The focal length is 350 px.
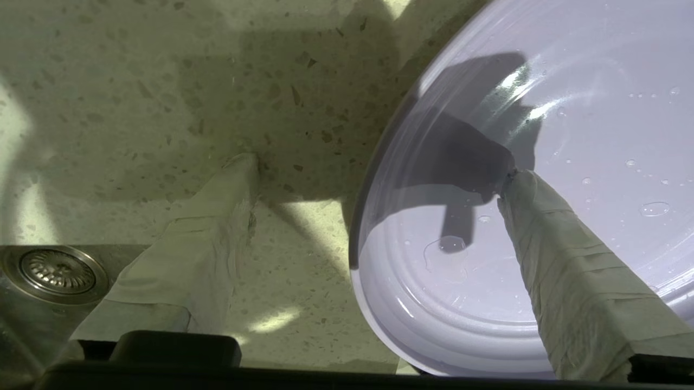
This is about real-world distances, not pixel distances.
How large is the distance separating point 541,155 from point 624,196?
45 mm

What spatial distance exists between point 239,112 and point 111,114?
0.041 metres

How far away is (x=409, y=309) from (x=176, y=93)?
0.128 metres

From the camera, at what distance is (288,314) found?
179mm

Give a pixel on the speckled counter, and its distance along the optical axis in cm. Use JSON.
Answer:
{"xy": [163, 82], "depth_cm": 10.8}

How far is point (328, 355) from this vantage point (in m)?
0.204

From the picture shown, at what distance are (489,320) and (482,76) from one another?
12.6 centimetres

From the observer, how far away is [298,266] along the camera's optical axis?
6.27 inches

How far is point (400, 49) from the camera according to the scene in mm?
109

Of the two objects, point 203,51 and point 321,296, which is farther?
point 321,296

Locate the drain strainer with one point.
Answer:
(53, 268)

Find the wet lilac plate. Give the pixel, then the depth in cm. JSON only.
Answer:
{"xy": [569, 135], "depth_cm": 12.6}

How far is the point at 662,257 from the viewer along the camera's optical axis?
0.528 feet

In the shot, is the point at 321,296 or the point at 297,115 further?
the point at 321,296

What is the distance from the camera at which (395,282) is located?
153mm

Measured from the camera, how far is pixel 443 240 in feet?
0.488

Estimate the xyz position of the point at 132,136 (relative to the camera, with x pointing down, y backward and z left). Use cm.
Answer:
(-2.0, -11.7, 7.4)

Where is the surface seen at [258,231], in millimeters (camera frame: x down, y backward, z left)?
(14, -146, 38)

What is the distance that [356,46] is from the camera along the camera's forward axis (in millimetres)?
107

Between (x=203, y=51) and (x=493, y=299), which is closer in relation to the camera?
(x=203, y=51)
